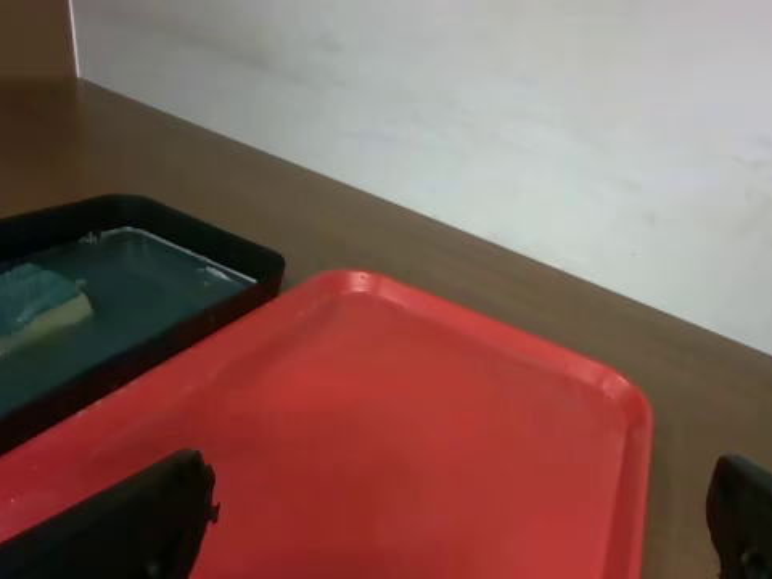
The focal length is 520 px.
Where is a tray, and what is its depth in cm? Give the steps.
Position in the image: (423, 447)
Edges: (65, 422), (651, 428)
Apparent size = sqrt((651 - 65)^2 + (428 - 422)^2) = 586 px
True size ≈ 37.0 cm
Depth = focal length * true size / apparent size = 520 * 37.0 / 586 = 32.8 cm
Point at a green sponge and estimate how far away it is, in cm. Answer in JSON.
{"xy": [28, 304], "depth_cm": 33.7}
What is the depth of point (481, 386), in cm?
40.4
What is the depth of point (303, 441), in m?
0.316
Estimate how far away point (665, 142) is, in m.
0.545
